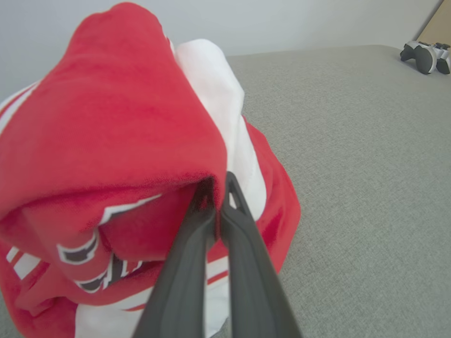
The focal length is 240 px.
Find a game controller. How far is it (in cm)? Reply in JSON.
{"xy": [431, 55], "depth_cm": 53.5}
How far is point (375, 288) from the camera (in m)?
0.198
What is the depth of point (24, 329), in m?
0.131
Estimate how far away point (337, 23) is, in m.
0.931
